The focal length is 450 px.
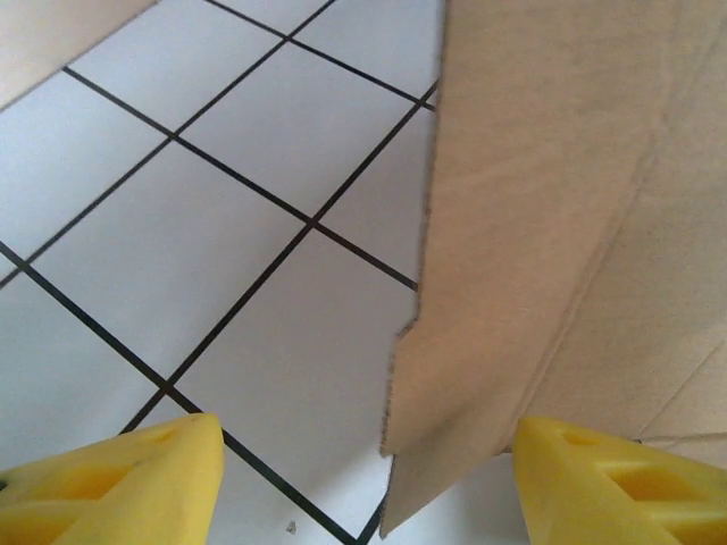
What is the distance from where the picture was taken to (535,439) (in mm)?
84

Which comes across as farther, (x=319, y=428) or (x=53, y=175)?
(x=53, y=175)

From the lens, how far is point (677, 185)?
0.082 m

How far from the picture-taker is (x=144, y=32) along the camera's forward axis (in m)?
0.290

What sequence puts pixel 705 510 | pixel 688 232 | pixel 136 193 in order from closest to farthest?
1. pixel 705 510
2. pixel 688 232
3. pixel 136 193

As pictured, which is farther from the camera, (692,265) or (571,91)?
(692,265)

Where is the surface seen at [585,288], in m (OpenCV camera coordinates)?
(0.048, 0.003, 0.096)

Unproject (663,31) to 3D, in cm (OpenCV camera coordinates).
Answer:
(4.4, -3.6, 6.5)

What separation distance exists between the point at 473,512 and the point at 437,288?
128mm

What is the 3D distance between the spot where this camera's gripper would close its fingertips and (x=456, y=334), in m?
0.030

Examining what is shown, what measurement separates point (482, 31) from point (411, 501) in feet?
0.397

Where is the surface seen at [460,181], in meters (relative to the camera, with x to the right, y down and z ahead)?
(0.015, -0.014, 0.067)

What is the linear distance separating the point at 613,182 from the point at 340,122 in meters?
0.197

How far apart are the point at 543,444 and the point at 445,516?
10.4 cm

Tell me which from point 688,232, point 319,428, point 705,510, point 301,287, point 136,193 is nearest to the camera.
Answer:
point 705,510

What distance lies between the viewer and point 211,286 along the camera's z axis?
0.687ft

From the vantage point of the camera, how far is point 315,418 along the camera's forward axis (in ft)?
0.599

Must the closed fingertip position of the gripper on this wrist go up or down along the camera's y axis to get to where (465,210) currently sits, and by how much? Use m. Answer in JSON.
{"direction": "up", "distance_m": 0.044}

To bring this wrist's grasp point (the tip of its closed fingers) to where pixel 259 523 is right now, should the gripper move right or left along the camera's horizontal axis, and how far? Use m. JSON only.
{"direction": "left", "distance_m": 0.039}

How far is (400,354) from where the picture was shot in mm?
80

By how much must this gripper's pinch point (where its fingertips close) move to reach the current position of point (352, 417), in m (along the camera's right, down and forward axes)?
(-0.005, 0.024, 0.088)

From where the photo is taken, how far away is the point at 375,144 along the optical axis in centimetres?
24.5

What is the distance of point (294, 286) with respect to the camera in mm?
209

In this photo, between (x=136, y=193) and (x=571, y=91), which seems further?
(x=136, y=193)

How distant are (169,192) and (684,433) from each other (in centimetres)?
25.6

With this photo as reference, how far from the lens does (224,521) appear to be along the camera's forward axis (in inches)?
6.56
